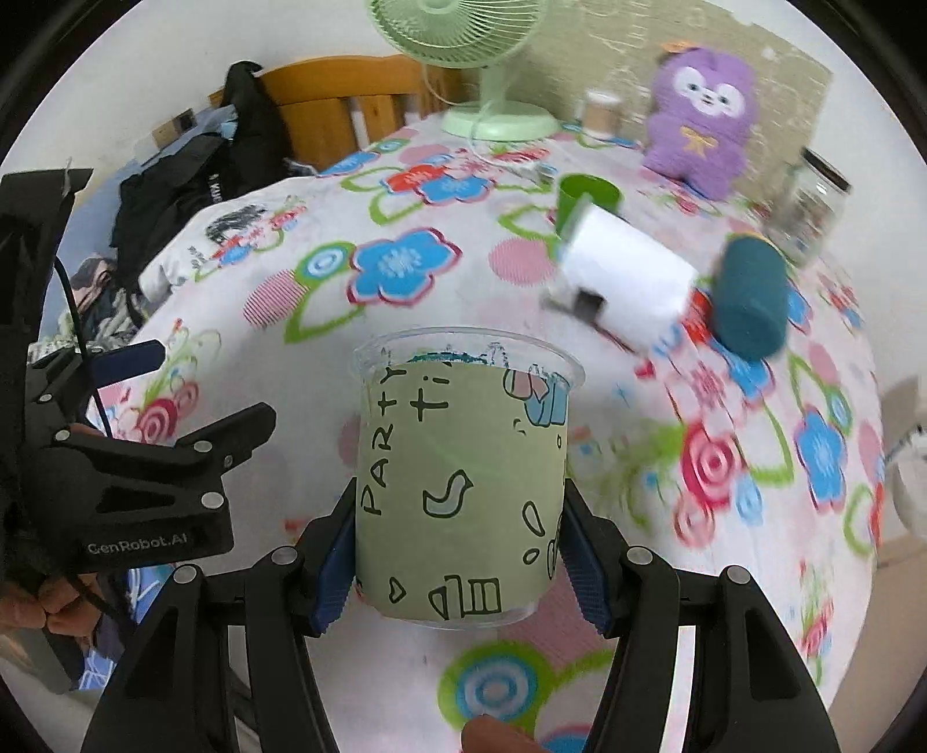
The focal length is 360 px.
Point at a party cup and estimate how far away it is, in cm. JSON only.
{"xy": [462, 450], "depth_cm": 8.5}
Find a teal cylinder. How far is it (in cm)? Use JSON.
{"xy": [751, 281], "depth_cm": 17.9}
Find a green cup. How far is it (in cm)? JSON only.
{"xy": [603, 194], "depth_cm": 24.4}
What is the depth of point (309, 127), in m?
0.66
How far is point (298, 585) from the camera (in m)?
0.07
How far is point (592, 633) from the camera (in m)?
0.14
